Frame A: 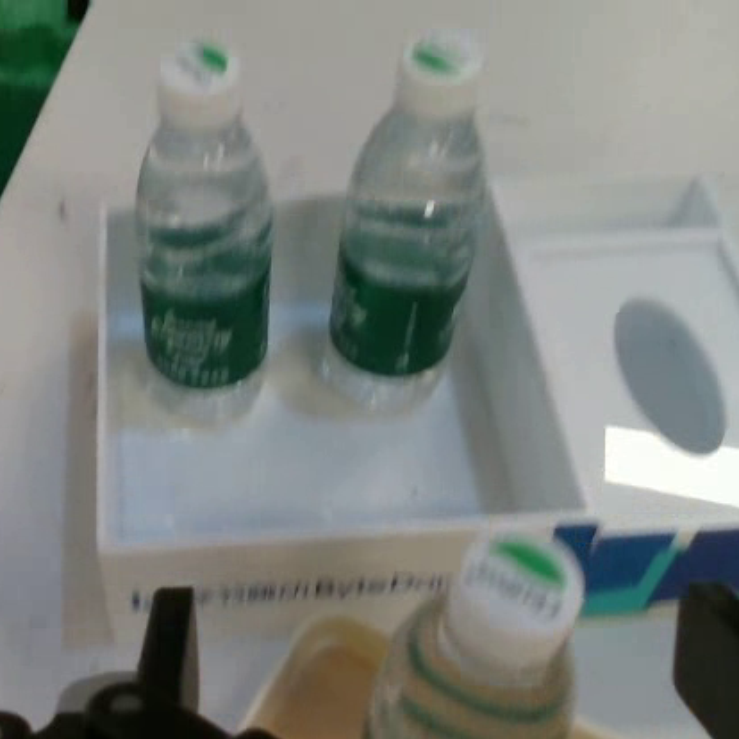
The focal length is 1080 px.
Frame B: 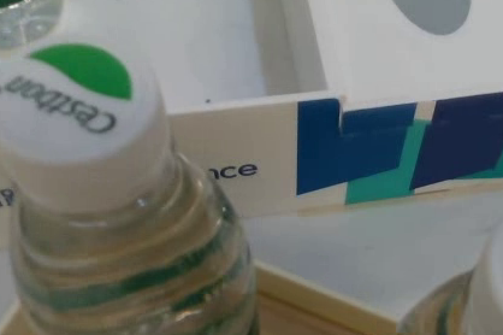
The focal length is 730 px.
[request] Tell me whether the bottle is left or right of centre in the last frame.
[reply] left
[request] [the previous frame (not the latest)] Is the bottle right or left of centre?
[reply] left
